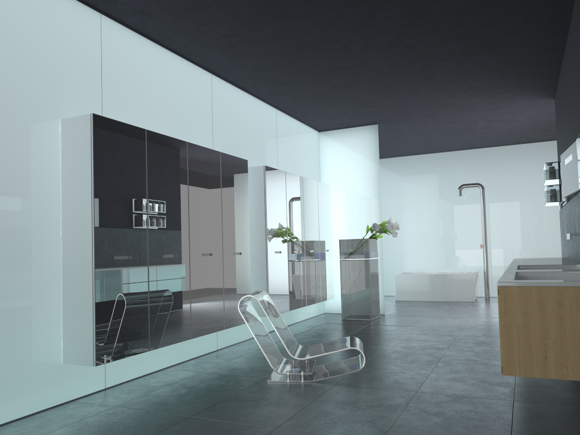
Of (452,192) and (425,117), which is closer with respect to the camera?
(425,117)

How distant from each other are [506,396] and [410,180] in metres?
9.68

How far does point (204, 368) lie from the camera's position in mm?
5710

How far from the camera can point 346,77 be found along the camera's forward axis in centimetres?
725

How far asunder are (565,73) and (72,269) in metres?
6.36

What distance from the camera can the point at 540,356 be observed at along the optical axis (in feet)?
9.58

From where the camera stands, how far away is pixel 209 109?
22.4ft

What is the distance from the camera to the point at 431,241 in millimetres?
13224

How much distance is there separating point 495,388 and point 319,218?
16.7 ft

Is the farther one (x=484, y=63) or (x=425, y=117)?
(x=425, y=117)

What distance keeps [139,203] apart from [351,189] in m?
5.95

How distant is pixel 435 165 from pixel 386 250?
103 inches

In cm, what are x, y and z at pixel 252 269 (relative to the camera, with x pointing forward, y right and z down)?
(742, -56, 60)

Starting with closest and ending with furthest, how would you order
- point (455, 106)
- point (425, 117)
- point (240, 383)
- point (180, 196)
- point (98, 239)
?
point (98, 239), point (240, 383), point (180, 196), point (455, 106), point (425, 117)

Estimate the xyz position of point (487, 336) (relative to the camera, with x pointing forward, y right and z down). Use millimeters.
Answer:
(7227, 2841, 1550)

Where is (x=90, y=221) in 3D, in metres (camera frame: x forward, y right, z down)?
(4.40, -1.74, -0.06)

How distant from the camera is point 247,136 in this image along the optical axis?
7.74 metres

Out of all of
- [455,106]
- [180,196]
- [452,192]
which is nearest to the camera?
[180,196]

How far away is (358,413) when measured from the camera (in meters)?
4.00

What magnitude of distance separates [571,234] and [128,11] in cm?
481

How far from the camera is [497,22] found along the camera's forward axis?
560 cm

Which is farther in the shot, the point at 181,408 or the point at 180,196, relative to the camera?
the point at 180,196

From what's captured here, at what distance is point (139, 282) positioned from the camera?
4872 millimetres
